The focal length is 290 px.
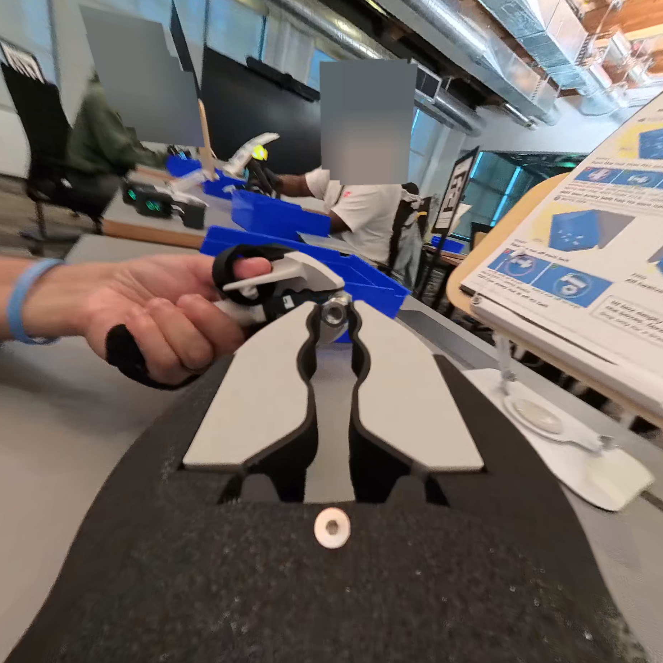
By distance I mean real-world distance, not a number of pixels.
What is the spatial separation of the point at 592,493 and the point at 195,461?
40.2cm

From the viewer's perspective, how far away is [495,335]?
0.388 metres

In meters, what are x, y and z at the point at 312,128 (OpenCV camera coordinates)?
(-0.236, -2.564, 3.624)

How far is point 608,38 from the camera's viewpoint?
2.882 meters

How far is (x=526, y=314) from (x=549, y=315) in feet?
0.071

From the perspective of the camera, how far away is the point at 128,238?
0.641 m

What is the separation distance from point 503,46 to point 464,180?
12.679 feet

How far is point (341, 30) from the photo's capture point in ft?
11.892

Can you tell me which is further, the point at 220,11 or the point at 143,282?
the point at 220,11

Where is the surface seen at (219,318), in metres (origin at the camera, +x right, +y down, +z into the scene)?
(-0.075, -0.009, 0.197)

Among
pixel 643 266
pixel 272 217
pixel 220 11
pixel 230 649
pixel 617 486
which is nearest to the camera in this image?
pixel 230 649

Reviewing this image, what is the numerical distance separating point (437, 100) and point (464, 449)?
624.4 centimetres

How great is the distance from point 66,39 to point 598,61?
19.350 ft

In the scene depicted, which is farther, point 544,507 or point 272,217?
point 272,217

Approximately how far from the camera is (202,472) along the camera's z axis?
6.3 cm

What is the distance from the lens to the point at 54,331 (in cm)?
21.6

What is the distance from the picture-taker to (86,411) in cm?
23.5

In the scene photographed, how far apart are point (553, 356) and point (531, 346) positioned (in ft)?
0.078

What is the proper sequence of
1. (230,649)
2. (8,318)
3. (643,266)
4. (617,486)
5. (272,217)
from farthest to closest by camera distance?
1. (272,217)
2. (617,486)
3. (643,266)
4. (8,318)
5. (230,649)

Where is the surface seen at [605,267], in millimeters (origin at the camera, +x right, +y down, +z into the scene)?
(292, -68, 302)

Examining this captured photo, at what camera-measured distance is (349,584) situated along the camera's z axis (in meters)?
0.044

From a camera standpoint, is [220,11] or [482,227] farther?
[220,11]

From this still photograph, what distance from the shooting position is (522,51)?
12.229 ft
